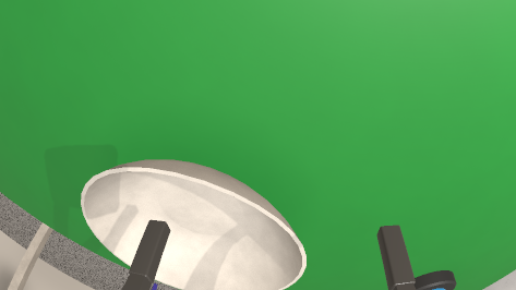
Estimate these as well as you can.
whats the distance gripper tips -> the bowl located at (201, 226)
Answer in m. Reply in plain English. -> approx 0.142 meters
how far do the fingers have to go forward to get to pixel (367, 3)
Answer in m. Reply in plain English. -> 0.070 meters more.
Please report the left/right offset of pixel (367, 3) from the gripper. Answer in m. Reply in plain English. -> Close to 0.046 meters right.
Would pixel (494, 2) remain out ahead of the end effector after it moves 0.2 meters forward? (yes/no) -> No
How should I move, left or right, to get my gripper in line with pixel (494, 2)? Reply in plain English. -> Right for pixel (494, 2).
